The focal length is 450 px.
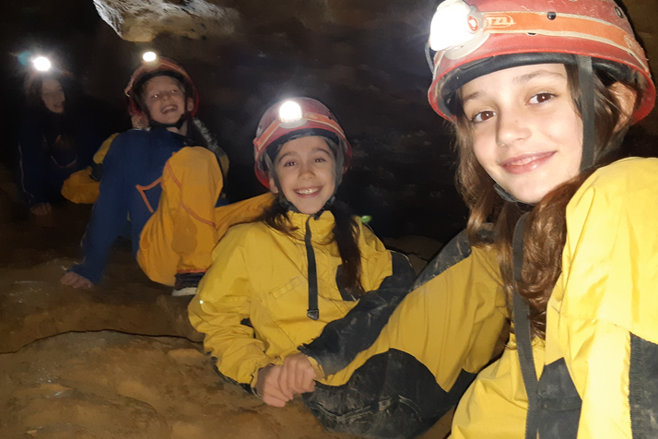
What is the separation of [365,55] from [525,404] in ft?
10.6

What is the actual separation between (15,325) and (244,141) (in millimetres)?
3458

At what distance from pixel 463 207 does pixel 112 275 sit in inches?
146

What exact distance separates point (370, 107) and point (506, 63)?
10.9 feet

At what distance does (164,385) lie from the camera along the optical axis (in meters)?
2.21

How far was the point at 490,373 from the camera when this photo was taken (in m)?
1.65

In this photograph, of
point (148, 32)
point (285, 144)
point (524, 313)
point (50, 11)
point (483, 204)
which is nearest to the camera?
point (524, 313)

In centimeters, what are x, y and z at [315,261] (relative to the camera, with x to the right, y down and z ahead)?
(-7, 22, 233)

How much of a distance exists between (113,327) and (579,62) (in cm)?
300

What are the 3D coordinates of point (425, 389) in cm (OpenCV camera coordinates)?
(45, 79, 208)

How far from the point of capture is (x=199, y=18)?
421 centimetres

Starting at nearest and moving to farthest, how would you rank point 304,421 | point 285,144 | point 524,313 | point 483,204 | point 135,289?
point 524,313, point 483,204, point 304,421, point 285,144, point 135,289

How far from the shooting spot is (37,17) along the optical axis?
683cm

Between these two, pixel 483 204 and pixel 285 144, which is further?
pixel 285 144

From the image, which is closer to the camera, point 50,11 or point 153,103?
point 153,103

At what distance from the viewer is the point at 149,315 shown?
3166 mm

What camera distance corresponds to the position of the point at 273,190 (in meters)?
2.68

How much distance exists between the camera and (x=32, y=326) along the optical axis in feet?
9.37

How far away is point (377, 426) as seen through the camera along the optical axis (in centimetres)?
210

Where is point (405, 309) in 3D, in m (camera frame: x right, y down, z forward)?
(0.37, 0.44, 2.17)

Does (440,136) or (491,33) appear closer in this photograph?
(491,33)

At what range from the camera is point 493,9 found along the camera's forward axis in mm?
1505

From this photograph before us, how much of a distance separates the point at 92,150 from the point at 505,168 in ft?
16.7
